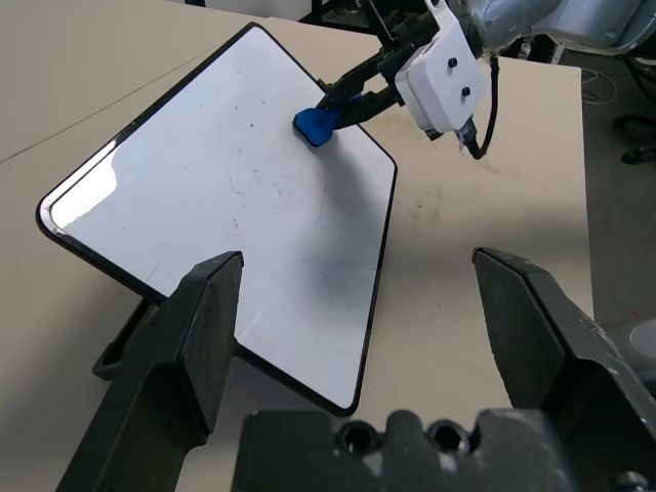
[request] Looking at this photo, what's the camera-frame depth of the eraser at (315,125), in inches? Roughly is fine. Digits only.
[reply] 13
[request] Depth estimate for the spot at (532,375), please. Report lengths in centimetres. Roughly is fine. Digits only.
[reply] 9
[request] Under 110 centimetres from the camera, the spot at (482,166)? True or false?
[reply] true
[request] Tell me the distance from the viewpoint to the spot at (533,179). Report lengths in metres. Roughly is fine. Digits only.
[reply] 0.44
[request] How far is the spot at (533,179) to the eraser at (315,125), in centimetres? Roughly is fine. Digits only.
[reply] 25
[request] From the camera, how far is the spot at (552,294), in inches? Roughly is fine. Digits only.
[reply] 4
